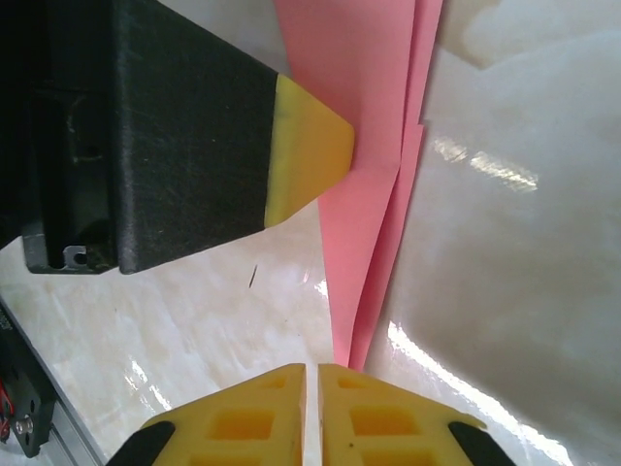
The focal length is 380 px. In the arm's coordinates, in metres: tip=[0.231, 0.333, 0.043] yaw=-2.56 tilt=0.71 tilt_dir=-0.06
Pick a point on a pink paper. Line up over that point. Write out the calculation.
Pink paper: pixel (347, 46)
Where the gripper would land: (371, 344)
Offset right in the image ≈ -0.006 m
Offset up in the image ≈ 0.093 m
Image right, in the arm's axes = (cos(yaw), sin(yaw)) = (cos(-2.56), sin(-2.56)) = (-0.836, -0.549)
Image up, in the arm's axes = (-sin(yaw), cos(yaw)) = (0.549, -0.836)
Move = offset right · image right + offset up · image up = -0.006 · (-0.836, -0.549) + 0.093 · (0.549, -0.836) = (0.056, -0.074) m
Goal = tip + move = (0.231, 0.333) + (0.056, -0.074) = (0.287, 0.259) m
Length of the move = √(0.056² + (-0.074)²) = 0.093 m
Lined up before the move (within 0.02 m)? 0.093 ≥ 0.02, so no
